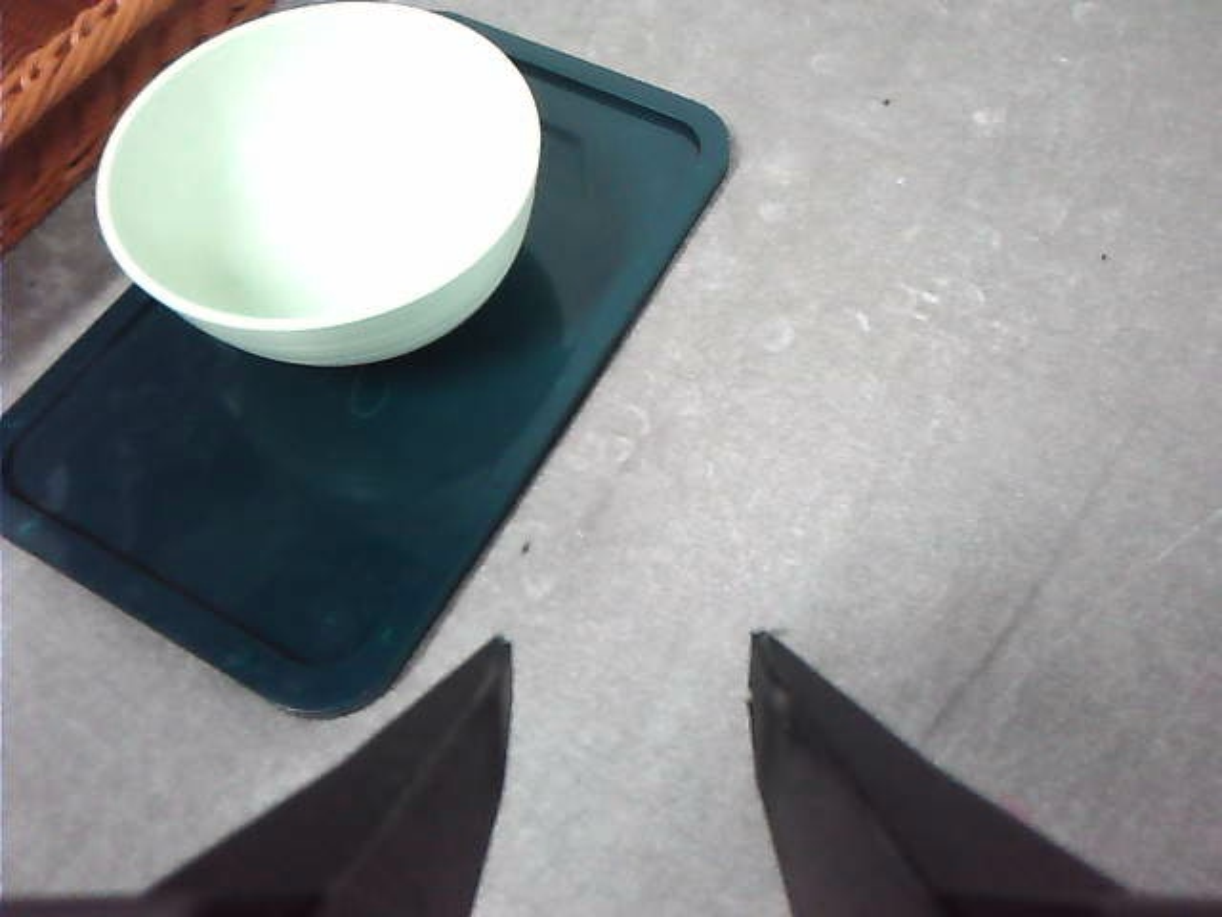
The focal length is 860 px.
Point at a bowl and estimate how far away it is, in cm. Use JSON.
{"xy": [316, 186], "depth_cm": 31.4}
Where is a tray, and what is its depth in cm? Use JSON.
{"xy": [287, 516], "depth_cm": 27.3}
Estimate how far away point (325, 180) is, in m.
0.32
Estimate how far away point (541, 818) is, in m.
0.24
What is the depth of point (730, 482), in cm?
28.2
